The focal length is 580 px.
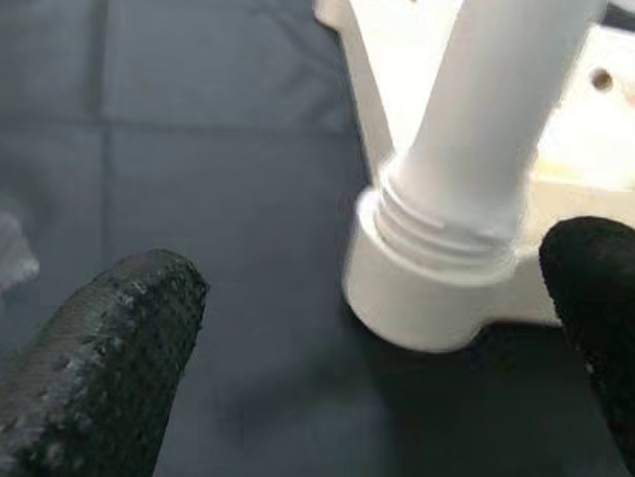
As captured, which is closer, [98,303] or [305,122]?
[98,303]

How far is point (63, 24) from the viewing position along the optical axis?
0.323 m

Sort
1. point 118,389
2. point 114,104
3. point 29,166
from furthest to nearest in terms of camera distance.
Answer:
point 114,104 > point 29,166 > point 118,389

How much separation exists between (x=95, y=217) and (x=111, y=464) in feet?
0.486

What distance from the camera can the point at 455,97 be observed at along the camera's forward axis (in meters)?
0.156

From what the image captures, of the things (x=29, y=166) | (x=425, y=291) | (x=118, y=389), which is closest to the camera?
(x=118, y=389)

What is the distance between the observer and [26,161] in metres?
0.220

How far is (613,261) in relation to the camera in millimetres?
81

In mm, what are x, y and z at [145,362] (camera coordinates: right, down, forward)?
(-22, 16, 77)

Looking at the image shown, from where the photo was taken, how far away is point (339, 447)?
0.150m

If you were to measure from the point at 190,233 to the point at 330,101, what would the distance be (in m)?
0.142

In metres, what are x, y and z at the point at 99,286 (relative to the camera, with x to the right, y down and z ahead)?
(-0.029, 0.006, 0.079)

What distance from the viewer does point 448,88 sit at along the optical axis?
157mm

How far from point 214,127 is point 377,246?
123 millimetres

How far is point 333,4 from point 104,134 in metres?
0.220

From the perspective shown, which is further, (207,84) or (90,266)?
(207,84)

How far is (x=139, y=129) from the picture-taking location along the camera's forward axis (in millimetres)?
253

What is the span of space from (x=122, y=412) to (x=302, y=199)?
17.0 cm

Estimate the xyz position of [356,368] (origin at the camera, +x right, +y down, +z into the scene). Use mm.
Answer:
(12, 38, 170)

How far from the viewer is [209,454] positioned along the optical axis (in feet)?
0.467

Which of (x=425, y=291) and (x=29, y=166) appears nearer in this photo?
(x=425, y=291)

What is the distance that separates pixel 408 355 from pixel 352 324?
2.0 cm

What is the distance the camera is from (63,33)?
12.39 inches
